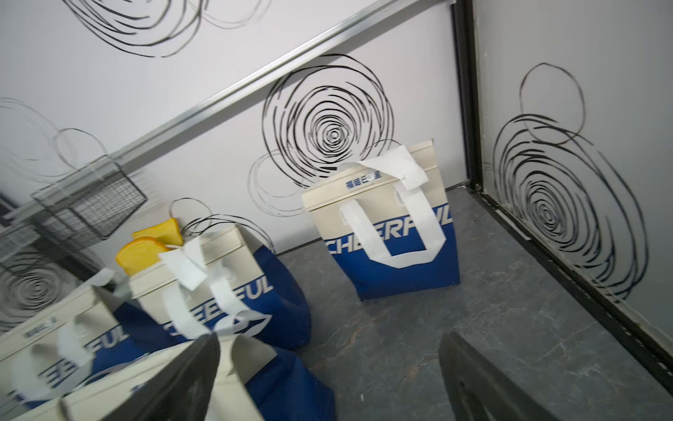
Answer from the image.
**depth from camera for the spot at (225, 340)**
19.9 cm

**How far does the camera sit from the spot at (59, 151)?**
58.7 cm

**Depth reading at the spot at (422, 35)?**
48.6 cm

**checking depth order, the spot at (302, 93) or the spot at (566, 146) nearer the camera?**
the spot at (566, 146)

